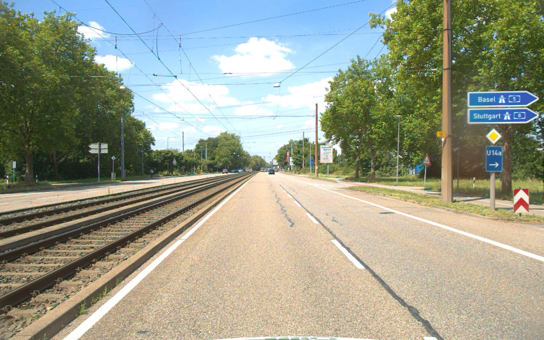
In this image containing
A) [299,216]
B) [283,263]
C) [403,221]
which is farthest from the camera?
[299,216]

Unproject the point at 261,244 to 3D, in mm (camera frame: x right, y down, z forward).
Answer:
(-307, 1497, 9370)

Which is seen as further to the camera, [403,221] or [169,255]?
[403,221]

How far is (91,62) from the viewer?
4871 cm

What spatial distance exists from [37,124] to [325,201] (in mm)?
32606

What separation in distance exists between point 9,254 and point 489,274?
28.4 ft

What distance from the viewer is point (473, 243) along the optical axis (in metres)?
9.77

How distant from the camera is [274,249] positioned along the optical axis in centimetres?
862

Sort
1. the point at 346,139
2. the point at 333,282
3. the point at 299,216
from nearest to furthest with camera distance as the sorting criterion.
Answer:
the point at 333,282 → the point at 299,216 → the point at 346,139

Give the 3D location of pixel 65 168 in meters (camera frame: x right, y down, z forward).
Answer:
(-32.44, 0.16, 70.38)

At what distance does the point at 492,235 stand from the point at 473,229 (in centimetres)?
117

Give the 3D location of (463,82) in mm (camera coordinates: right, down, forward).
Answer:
(9764, -4200, 23841)

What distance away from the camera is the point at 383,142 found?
54531 mm

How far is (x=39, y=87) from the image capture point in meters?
36.4

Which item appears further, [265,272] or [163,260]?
[163,260]

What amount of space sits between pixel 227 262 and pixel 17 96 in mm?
39932

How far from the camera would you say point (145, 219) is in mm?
14920

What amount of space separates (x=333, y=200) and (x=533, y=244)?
44.8 ft

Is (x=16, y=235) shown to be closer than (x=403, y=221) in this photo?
Yes

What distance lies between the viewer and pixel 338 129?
59.8 metres

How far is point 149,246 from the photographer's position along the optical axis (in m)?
9.11

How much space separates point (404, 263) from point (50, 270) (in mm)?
5869

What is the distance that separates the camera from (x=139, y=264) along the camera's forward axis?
6.89 meters
